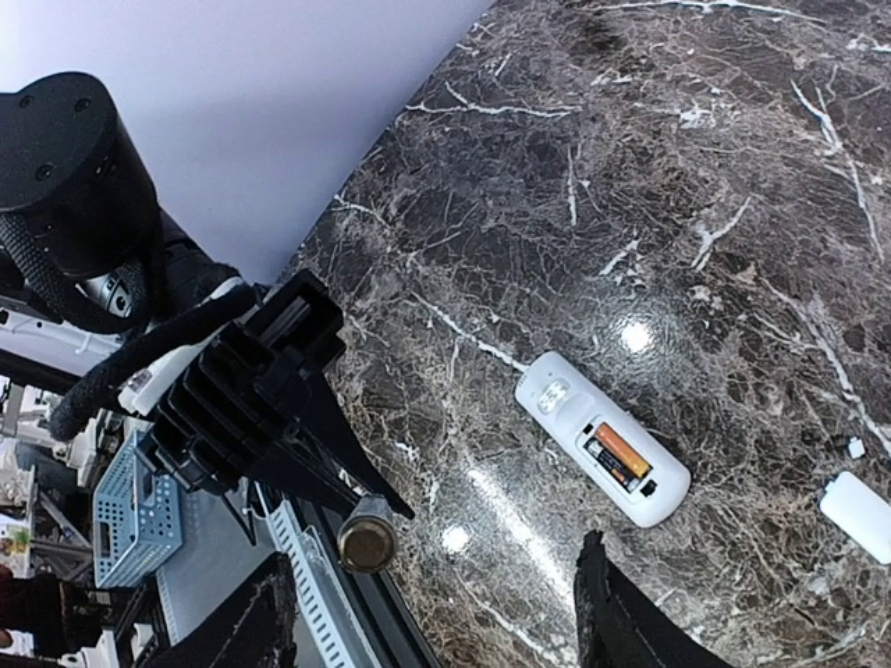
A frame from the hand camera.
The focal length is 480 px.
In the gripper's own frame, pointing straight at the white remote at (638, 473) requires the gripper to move down.
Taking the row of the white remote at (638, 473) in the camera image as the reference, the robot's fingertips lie below it.
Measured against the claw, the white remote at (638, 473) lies right.
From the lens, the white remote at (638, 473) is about 25.9 centimeters away.
